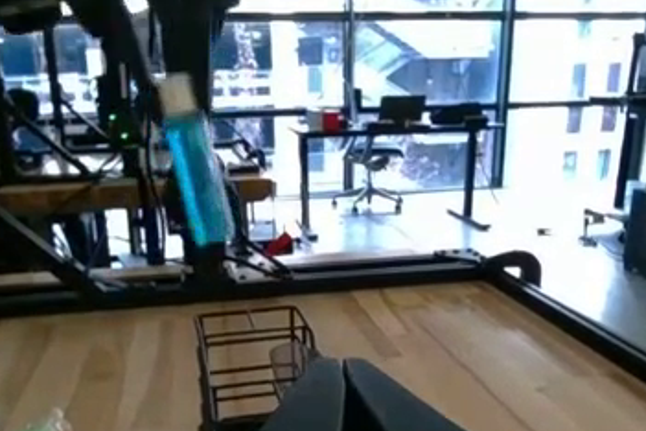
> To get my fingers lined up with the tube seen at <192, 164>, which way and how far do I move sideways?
2.4 in to the left
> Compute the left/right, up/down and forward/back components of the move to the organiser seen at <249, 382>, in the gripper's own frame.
2.1 in to the left, then 8.3 in down, then 14.9 in forward
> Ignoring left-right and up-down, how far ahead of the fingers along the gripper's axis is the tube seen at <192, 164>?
7.9 in
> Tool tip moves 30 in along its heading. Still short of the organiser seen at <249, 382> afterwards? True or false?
false
